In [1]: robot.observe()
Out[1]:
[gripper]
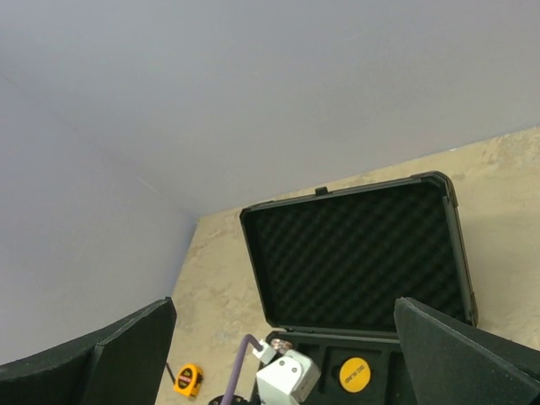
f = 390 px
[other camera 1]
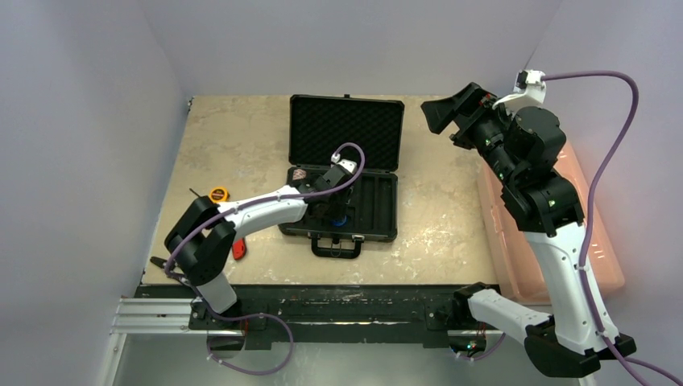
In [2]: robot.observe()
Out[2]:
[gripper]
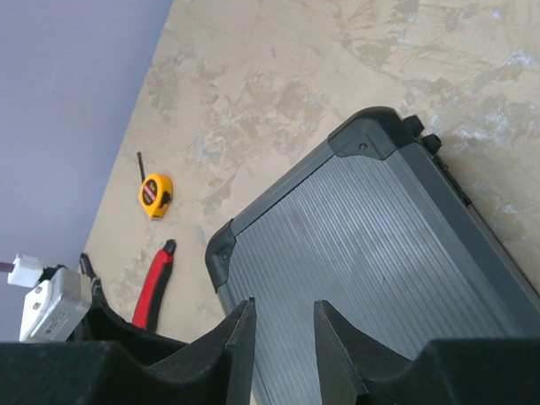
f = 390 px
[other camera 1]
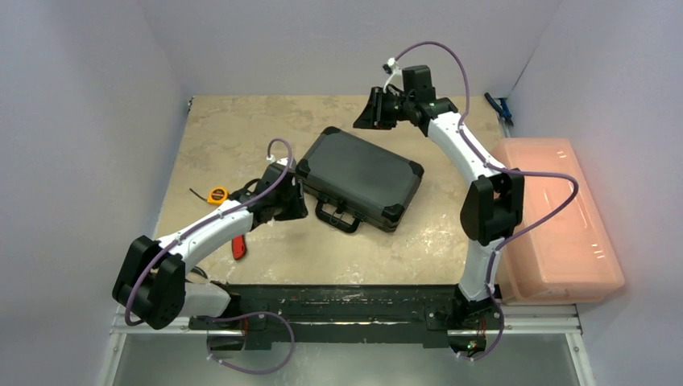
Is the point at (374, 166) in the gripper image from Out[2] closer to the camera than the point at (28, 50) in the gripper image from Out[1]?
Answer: yep
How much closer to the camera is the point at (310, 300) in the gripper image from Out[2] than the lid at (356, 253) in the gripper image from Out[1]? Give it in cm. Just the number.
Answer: 26.8
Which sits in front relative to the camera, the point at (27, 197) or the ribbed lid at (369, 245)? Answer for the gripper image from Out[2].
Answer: ribbed lid at (369, 245)
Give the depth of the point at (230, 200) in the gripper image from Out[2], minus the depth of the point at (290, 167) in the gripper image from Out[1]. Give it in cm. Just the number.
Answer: -36.4
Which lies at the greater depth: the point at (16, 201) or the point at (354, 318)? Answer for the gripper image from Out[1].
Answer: point at (16, 201)
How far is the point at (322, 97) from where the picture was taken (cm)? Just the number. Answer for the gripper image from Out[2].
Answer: 42.2
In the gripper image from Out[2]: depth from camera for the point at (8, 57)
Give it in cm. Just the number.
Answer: 56.7
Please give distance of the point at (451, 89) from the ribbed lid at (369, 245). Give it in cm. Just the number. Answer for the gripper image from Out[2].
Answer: 17.3
